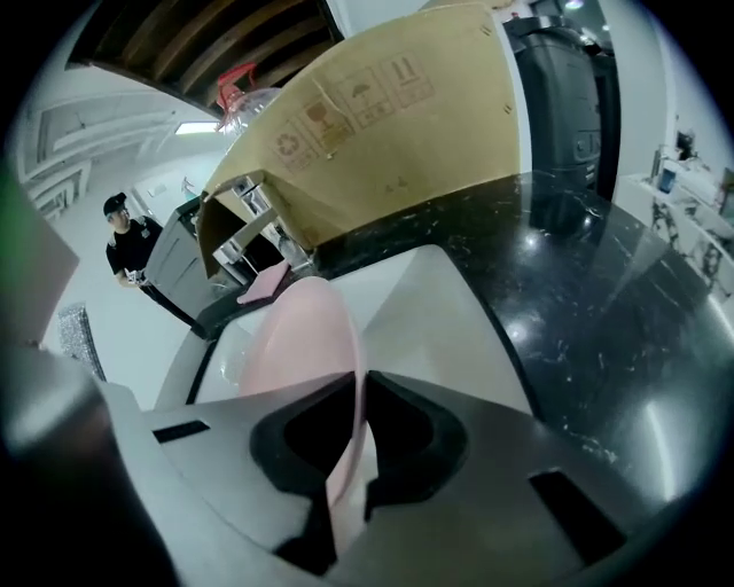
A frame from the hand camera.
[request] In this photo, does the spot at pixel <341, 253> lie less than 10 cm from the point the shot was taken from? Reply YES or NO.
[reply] NO
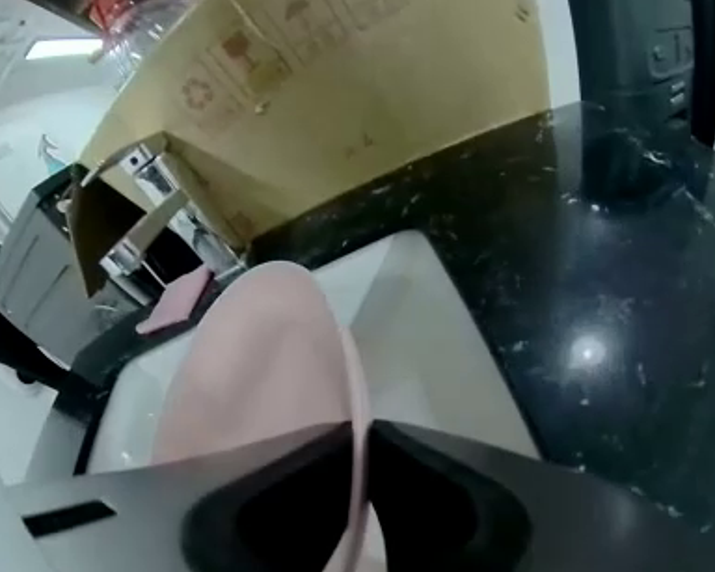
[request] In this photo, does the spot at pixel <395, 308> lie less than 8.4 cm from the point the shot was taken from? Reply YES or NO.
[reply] NO
